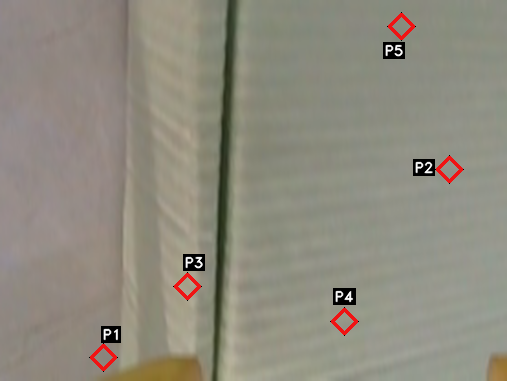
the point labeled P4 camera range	12.7 centimeters.
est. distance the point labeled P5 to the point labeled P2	2.9 centimeters.
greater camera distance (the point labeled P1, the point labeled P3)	The point labeled P1.
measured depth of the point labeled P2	12.7 centimeters.
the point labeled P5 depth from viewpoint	11.5 centimeters.
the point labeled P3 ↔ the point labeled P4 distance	2.9 centimeters.
